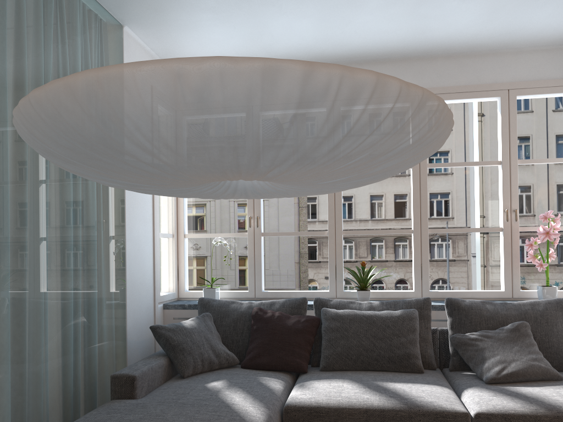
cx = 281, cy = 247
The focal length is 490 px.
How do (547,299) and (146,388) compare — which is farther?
(547,299)

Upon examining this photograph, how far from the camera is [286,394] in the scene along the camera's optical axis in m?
2.86

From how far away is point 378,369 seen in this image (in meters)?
3.11

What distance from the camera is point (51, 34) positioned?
256cm

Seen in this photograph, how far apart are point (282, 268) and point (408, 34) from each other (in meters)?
57.5

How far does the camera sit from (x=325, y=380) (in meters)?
2.93

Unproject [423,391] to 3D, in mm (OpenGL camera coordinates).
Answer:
(785, -796, -2687)

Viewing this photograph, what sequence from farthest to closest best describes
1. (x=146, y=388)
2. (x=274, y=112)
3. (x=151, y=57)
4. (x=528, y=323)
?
(x=151, y=57) → (x=528, y=323) → (x=146, y=388) → (x=274, y=112)

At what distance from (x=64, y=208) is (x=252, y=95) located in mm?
1912

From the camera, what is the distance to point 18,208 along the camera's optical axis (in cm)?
229

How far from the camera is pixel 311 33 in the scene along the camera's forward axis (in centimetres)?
351

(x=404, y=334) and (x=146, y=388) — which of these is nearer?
(x=146, y=388)

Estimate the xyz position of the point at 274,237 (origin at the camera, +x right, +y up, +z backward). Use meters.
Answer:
(-0.87, 1.25, -61.45)

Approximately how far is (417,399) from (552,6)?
2662mm

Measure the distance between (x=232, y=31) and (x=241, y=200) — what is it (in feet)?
196

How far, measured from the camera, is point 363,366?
3121 millimetres

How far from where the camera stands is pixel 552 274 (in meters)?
47.0

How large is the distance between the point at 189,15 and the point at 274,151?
2.39 m

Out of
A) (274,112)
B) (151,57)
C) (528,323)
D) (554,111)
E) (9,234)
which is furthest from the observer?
(554,111)

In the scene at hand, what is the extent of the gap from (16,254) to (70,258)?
430 mm

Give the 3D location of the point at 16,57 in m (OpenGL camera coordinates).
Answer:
(-1.25, 0.90, -2.29)

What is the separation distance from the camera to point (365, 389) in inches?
107

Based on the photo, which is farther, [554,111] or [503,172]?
[554,111]
